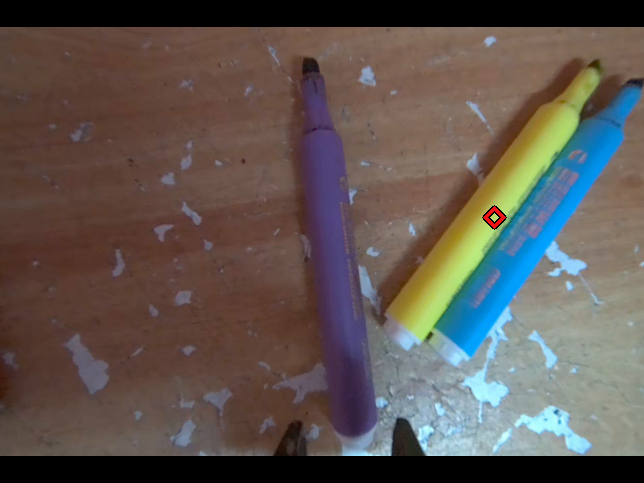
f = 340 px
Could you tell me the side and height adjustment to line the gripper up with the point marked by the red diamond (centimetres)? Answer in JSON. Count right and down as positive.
{"right_cm": 5.4, "down_cm": -4.3}
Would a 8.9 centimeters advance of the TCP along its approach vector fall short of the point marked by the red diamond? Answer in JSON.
{"estimate": false}
